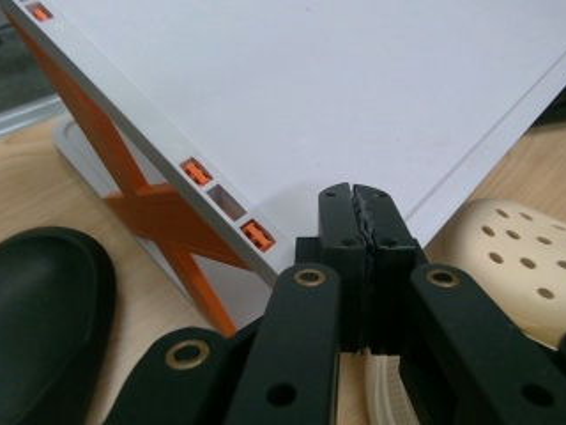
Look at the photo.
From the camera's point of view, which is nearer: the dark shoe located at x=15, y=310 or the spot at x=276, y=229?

spot at x=276, y=229

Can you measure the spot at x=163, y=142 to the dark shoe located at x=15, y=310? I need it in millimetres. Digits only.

180

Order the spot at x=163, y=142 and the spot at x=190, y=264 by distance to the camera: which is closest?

spot at x=163, y=142

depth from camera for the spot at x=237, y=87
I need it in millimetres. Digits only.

133

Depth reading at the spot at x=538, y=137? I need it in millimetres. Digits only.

393

